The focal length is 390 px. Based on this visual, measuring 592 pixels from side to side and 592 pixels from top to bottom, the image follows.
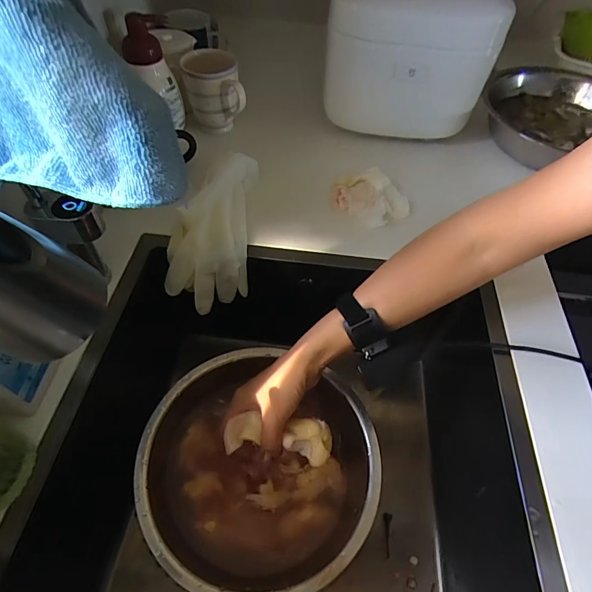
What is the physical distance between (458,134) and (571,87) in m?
0.265

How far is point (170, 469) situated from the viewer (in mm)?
478

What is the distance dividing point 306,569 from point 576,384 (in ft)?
1.161

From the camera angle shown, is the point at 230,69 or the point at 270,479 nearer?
the point at 270,479

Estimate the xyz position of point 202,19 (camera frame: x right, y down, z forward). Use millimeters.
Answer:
(-161, -475, 665)

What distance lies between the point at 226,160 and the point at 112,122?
1.246ft

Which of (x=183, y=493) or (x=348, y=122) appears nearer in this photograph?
(x=183, y=493)

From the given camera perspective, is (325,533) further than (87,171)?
Yes

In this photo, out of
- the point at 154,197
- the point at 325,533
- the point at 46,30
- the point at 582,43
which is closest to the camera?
the point at 46,30

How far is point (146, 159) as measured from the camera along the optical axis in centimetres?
19.1

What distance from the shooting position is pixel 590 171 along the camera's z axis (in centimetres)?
26.4

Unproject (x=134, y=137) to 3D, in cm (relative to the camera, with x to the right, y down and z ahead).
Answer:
(-7.7, -7.6, 18.6)

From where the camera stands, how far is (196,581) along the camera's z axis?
37.8 cm

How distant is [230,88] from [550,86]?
1.905 feet

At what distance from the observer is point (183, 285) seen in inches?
19.70

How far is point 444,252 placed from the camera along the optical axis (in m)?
0.354

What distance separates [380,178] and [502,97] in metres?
0.339

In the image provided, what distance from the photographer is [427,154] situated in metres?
0.662

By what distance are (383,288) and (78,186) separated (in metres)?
0.268

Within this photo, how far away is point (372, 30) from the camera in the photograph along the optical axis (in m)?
0.504

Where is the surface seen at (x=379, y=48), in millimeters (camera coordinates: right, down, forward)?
(115, -339, 530)

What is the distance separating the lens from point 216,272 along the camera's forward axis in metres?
0.497

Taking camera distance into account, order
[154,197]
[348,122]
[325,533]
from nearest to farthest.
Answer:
1. [154,197]
2. [325,533]
3. [348,122]
